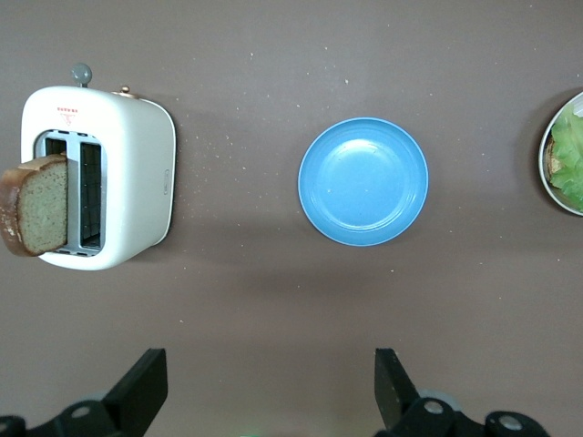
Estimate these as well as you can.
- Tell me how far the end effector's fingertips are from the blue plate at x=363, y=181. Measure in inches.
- approx. 16.9 in
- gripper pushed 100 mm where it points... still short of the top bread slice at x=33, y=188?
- yep
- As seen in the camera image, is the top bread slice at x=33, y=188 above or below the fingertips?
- above
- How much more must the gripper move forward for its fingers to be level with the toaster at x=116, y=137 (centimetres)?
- approx. 25.5 cm
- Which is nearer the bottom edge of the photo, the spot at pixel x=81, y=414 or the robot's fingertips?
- the spot at pixel x=81, y=414
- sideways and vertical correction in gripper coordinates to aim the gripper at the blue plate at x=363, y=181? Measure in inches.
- right by 4.6 in, then up by 3.6 in
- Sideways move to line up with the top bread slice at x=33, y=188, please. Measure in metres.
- left by 0.265 m
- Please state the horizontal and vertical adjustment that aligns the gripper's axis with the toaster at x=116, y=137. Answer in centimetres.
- left by 19.7 cm, then up by 14.0 cm
